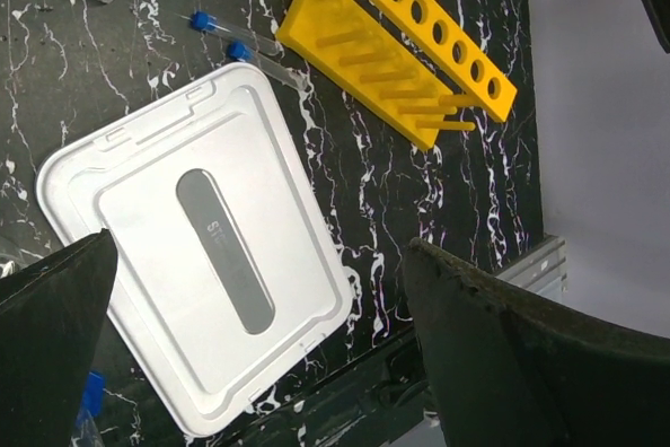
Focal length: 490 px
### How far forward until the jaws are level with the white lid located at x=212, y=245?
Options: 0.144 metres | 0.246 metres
0.144 metres

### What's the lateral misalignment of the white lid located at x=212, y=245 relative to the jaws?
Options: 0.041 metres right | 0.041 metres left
0.041 metres left

